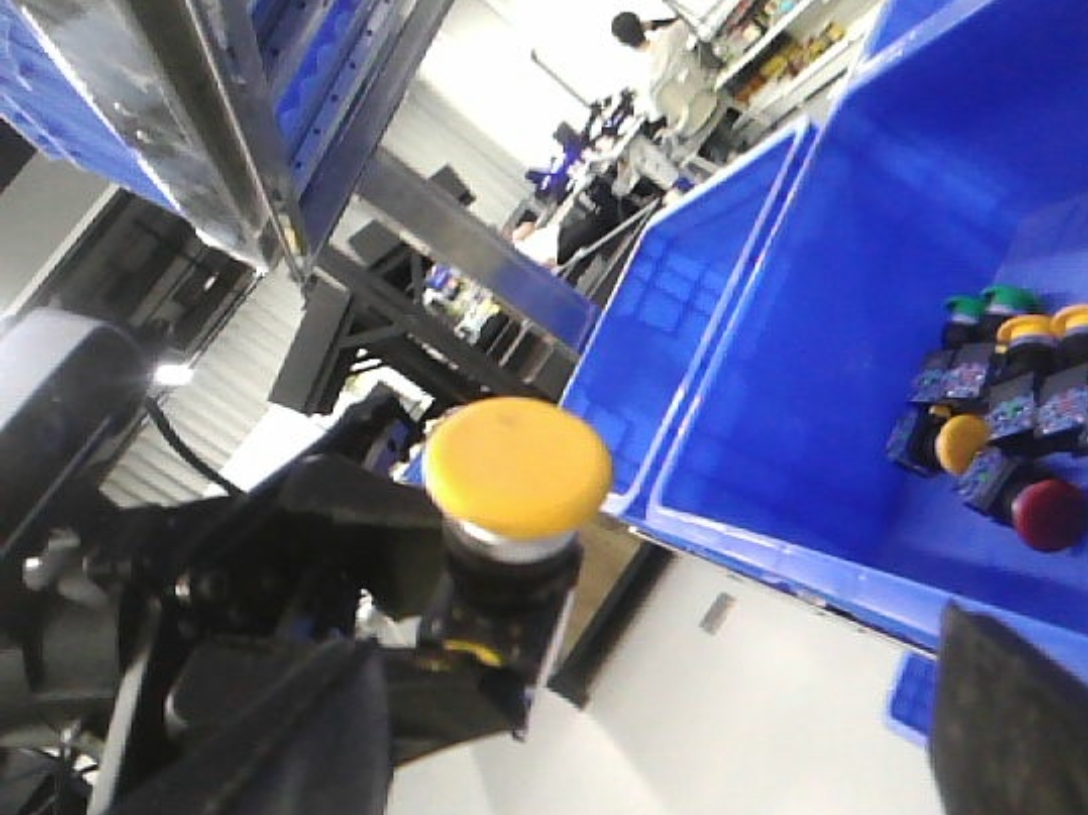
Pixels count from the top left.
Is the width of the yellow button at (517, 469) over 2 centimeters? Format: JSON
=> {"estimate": true}
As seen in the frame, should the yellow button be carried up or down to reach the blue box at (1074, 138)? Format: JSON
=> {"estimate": "up"}
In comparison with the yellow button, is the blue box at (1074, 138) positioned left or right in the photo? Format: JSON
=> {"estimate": "right"}
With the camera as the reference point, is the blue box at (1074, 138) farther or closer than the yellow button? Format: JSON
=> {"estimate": "farther"}
